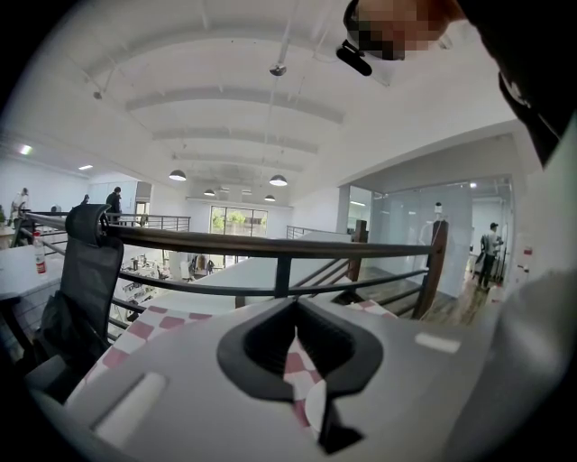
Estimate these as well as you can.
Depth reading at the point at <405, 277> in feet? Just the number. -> 2.8
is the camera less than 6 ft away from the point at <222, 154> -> No.
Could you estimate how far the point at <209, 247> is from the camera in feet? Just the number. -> 1.5
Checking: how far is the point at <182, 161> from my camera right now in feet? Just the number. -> 12.1
